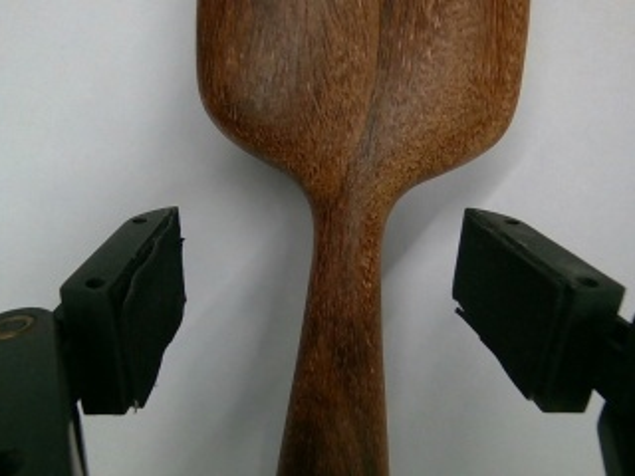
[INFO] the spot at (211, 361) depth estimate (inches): 5.0
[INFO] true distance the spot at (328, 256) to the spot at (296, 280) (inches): 1.1
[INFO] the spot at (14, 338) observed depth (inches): 2.4
